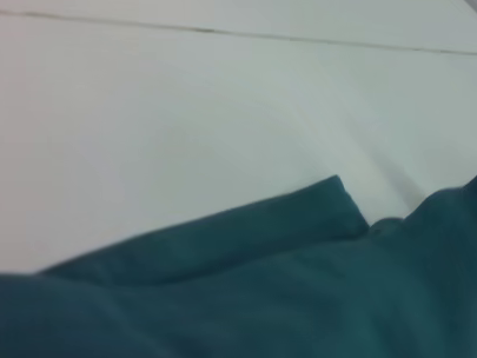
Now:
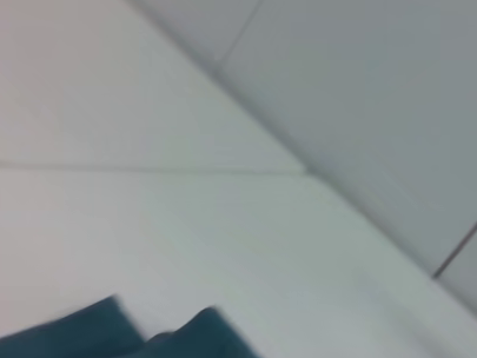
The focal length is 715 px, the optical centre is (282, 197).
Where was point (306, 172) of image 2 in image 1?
out of view
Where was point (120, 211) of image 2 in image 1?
[331, 88]
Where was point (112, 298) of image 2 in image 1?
[333, 179]
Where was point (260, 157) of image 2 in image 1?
[466, 35]
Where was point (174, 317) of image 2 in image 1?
[391, 203]
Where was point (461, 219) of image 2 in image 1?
out of view
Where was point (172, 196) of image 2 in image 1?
[380, 74]
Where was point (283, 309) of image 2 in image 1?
out of view
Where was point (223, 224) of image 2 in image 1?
[432, 107]
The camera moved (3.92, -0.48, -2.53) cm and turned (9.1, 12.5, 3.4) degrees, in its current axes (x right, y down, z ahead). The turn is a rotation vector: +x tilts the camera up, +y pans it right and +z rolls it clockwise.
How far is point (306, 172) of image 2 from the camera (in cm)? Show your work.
In image 1: out of view, so can't triangulate
Depth by eye ~ 86.4 cm
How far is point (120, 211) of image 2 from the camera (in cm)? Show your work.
In image 1: (331, 88)
Lens distortion: small
Corrected for the turn = (331, 88) rotated by (-9.1, -12.5, -3.4) degrees = (171, 204)
Shift in x = 171 - 120 = 51 px
Pixels from centre = 171 - 282 = -111 px
Depth = (focal length * move right - pixels from centre * move ahead) / shift = (715 * 3.92 - (-111) * (-2.53)) / 51 = (2802.8 - 280.83) / 51 = 2521.97 / 51 = 49.5 cm
